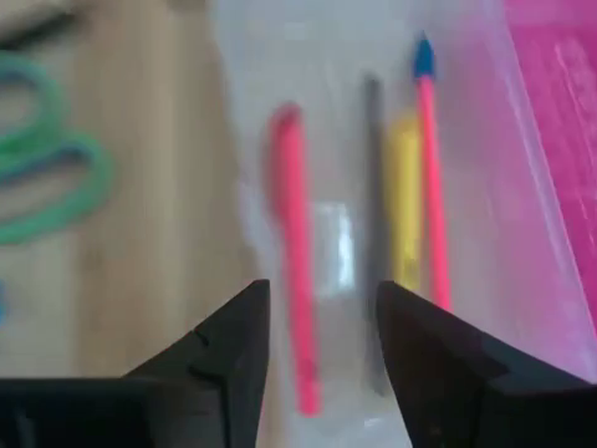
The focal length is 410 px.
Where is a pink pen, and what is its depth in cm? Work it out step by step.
Pixel: (286, 122)
Opposite edges: (285, 105), (308, 415)
Size in the image = √((308 - 285)² + (415 - 105)²) = 311 px
True size ≈ 14.3 cm
Depth = focal length · true size / size in the image = 410 · 14.3 / 311 = 18.9 cm
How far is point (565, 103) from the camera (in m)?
0.232
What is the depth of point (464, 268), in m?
0.198
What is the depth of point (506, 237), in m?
0.204
